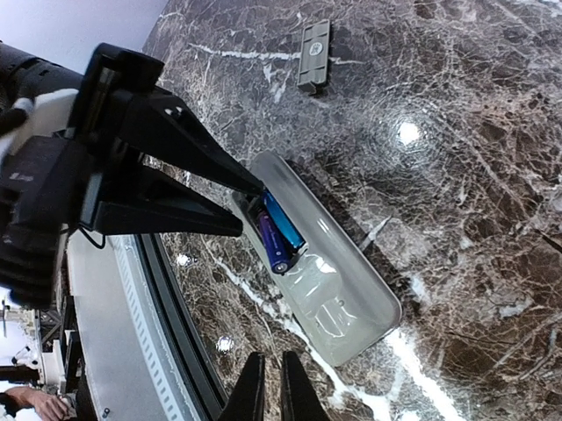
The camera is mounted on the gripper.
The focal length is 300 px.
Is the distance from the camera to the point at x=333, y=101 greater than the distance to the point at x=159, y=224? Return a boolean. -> True
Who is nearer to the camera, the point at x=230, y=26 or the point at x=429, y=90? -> The point at x=429, y=90
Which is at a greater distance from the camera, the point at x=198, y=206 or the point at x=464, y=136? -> The point at x=198, y=206
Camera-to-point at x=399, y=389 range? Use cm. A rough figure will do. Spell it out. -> Twelve centimetres
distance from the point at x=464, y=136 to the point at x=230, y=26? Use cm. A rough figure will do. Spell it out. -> Twenty-seven centimetres
